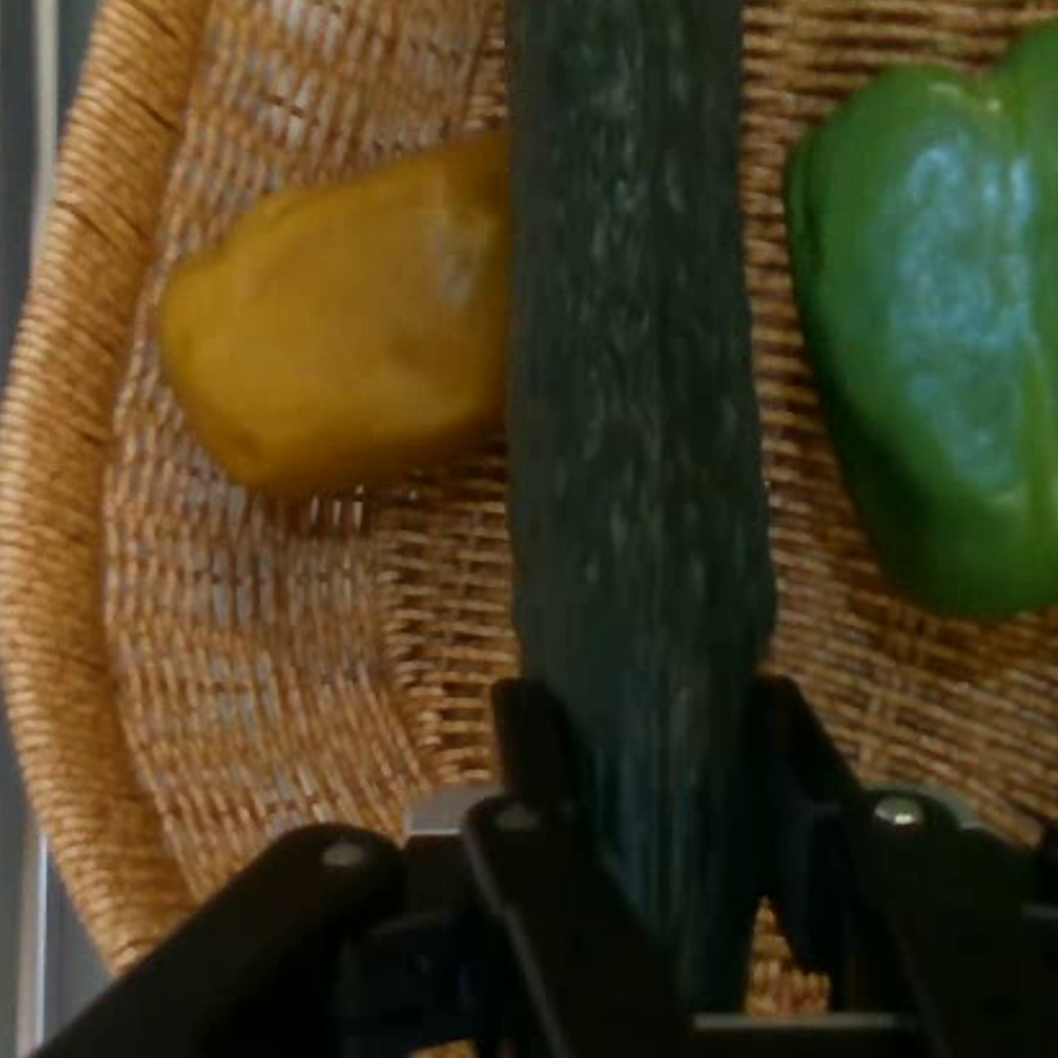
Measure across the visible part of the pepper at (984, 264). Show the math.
Physical size ≈ 7.8 cm
Edges: (984, 73), (984, 616)
Size in pixels = 616 − 73 = 543 px
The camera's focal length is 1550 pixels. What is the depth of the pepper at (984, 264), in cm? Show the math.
Depth = focal length × physical size ÷ size in pixels = 1550 × 7.8 ÷ 543 = 22.3 cm
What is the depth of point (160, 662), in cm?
31.1
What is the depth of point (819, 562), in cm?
28.3
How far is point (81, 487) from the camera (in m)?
0.30
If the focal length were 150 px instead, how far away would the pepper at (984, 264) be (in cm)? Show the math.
Depth = focal length × physical size ÷ size in pixels = 150 × 7.8 ÷ 543 = 2.2 cm
